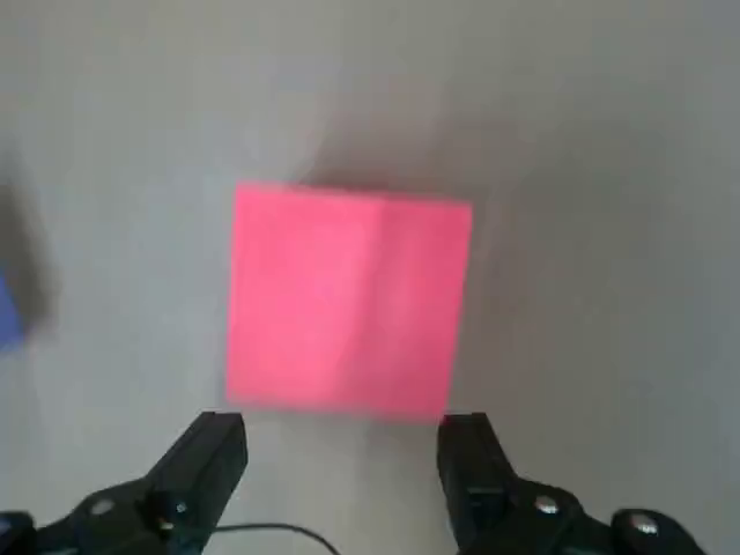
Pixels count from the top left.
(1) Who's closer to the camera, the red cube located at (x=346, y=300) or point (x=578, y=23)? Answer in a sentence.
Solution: The red cube located at (x=346, y=300) is closer.
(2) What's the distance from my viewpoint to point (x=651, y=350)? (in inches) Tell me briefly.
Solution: Approximately 7.3 inches.
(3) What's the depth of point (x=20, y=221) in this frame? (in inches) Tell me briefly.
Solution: Depth: 6.7 inches.
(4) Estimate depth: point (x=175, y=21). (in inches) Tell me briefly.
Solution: Around 6.3 inches.
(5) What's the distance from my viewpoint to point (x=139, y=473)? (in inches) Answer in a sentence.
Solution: It's roughly 7.4 inches from the lens.
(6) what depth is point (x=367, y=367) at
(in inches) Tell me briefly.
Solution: Looks like 4.7 inches.
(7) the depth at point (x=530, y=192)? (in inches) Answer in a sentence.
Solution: It's 6.8 inches away.
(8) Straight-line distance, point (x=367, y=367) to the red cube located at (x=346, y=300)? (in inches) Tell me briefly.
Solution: About 0.8 inches, straight-line.
